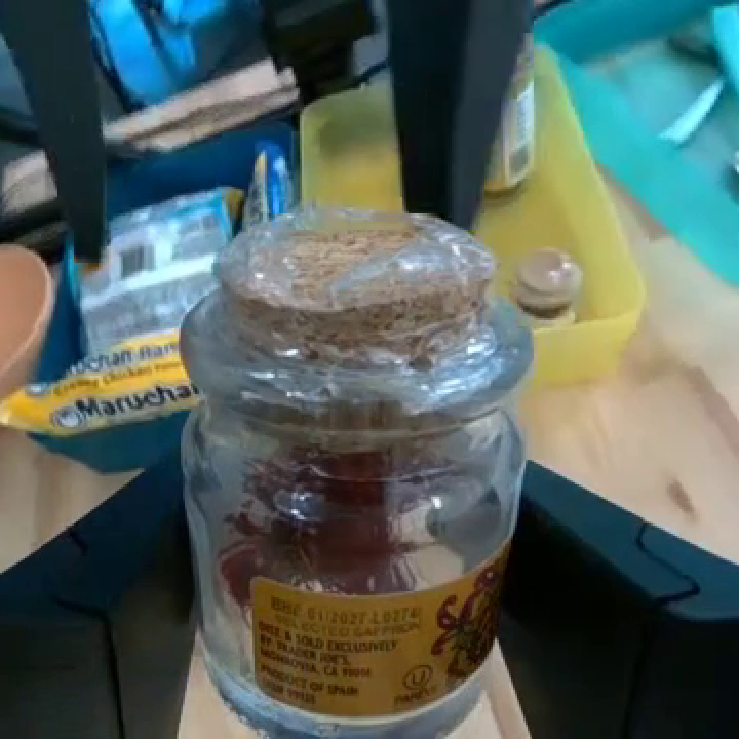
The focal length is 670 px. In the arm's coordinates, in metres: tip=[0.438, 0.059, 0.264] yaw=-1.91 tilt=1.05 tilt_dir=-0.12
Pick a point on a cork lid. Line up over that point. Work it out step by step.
Cork lid: at (354, 278)
Where the gripper would land: (348, 477)
Error right in the image ≈ 0.015 m
Error up in the image ≈ -0.005 m, after correcting for the viewing angle (in raw pixels, the point is above the landing spot)
Image right, in the arm's axes = (cos(yaw), sin(yaw)) = (cos(-1.91), sin(-1.91)) = (-0.333, -0.943)
Image up, in the arm's axes = (-sin(yaw), cos(yaw)) = (0.943, -0.333)
Move = error right * image right + error up * image up = 0.015 * (-0.333, -0.943) + (-0.005) * (0.943, -0.333) = (-0.010, -0.012) m
Goal = tip + move = (0.438, 0.059) + (-0.010, -0.012) = (0.428, 0.047) m
Distance to move = sqrt((-0.010)^2 + (-0.012)^2) = 0.016 m
Lined up already (within 0.02 m)? 0.016 < 0.02, so yes
